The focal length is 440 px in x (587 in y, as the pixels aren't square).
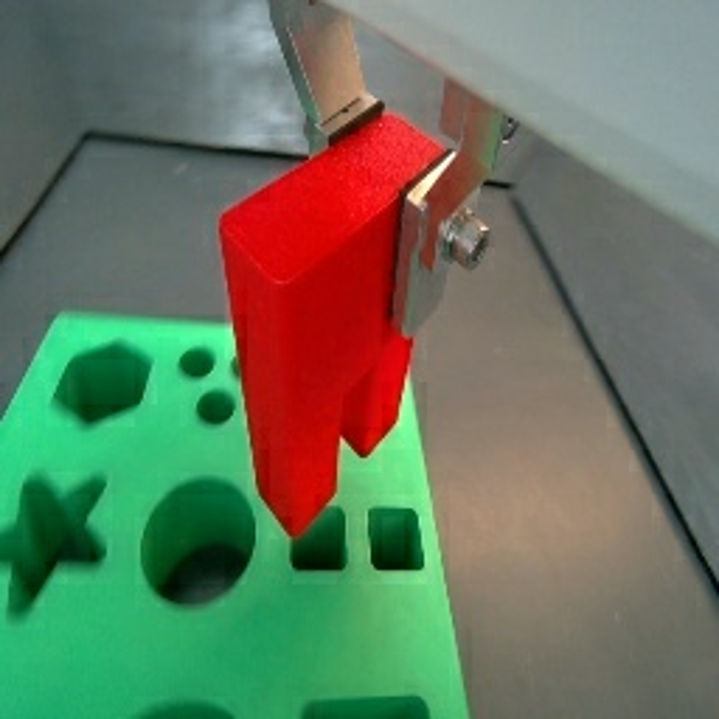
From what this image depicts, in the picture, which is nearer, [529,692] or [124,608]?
[124,608]

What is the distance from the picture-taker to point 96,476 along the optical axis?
0.220 metres

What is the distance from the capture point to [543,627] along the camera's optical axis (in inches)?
10.08

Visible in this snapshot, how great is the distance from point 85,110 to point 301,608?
0.574 m

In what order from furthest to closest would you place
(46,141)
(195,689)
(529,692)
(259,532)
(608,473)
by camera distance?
(46,141) → (608,473) → (529,692) → (259,532) → (195,689)

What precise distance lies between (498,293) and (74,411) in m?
0.375

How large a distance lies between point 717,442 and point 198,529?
35.9cm

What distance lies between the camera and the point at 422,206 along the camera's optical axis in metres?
0.114

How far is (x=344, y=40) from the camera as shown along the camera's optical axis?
0.412ft

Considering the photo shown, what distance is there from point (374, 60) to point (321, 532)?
46.4 cm

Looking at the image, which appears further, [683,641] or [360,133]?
[683,641]

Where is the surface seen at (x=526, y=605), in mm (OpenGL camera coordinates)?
(106, -109, -263)

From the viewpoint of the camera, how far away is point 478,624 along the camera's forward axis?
0.252m

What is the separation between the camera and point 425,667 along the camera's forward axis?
189 mm

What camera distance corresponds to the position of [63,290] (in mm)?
370

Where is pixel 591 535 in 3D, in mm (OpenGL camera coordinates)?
(163, -88, -296)

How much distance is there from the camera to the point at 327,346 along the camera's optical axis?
0.127 meters

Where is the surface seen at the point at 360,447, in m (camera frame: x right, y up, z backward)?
(0.004, -0.027, -0.187)

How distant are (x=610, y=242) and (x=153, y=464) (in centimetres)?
44.5

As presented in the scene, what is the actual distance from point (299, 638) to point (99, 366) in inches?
7.22

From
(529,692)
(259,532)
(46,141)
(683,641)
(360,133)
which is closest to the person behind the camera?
(360,133)

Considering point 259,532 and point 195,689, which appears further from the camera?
point 259,532

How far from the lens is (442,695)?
18.3 cm
